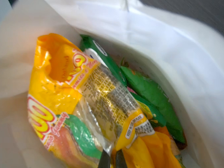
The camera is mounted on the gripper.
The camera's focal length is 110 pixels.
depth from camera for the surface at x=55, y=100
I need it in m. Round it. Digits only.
0.09
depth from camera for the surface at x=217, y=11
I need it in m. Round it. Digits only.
0.28
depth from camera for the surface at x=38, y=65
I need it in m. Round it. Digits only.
0.09
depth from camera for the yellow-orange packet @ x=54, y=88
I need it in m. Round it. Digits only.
0.09
